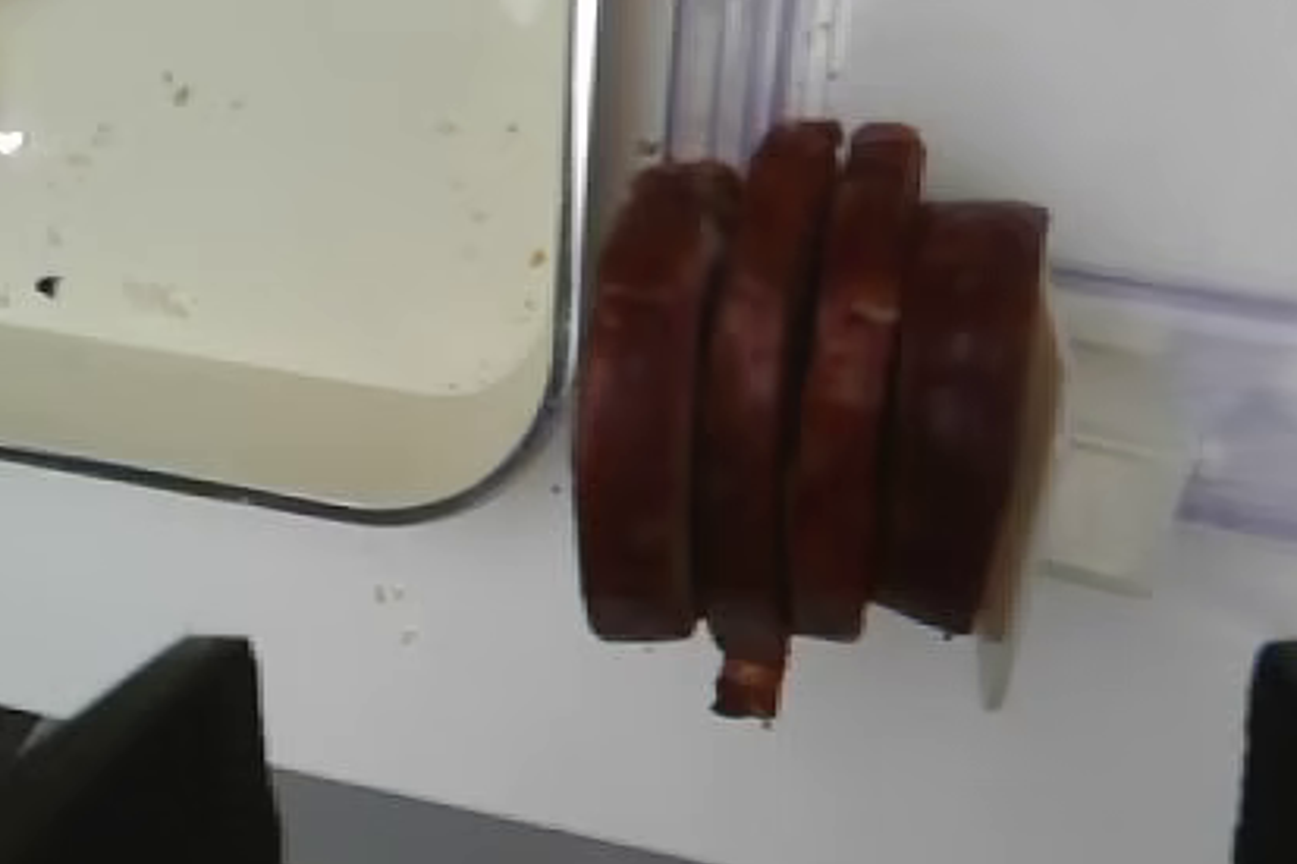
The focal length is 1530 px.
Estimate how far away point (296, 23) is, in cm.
21.6
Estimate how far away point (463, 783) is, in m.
0.251
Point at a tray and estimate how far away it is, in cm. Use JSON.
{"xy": [224, 227], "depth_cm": 22.7}
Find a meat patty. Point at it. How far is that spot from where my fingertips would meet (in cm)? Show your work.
Where the fingertips would meet: pixel (756, 760), depth ≈ 11.9 cm
Meat patty: pixel (846, 400), depth ≈ 15.1 cm
Ahead = object depth - fingertip depth = 15.1 - 11.9 = 3.2 cm
Right of the fingertips ≈ 0.9 cm
Down from the fingertips ≈ -2.7 cm
Distance = √(ahead² + right² + down²) = √(3.2² + 0.9² + (-2.7)²) = 4.3 cm
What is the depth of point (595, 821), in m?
0.247
